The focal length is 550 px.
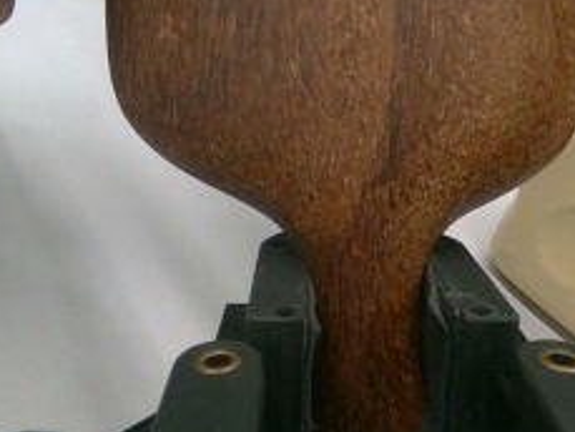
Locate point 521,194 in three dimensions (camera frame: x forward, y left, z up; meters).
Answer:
(0.229, -0.100, 0.009)

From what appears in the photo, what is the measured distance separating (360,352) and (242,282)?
14.5 cm

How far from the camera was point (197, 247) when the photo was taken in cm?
23.5

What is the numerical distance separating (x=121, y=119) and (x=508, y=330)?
27.3 cm

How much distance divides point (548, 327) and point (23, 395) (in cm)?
20.4

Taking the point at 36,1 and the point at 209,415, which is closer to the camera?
the point at 209,415

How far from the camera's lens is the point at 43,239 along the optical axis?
0.22m

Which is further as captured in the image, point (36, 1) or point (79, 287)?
point (36, 1)

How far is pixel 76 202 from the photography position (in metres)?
0.24

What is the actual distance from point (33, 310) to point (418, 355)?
0.16 meters

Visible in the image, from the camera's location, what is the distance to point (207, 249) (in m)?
0.23

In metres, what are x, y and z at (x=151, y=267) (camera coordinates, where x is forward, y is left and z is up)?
(0.221, 0.054, -0.021)

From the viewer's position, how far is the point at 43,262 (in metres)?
0.21

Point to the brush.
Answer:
(345, 89)

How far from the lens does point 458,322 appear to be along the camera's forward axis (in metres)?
0.07

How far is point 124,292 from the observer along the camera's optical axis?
0.683 feet

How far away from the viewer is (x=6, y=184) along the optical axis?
0.806ft

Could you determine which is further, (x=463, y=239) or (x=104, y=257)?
(x=463, y=239)
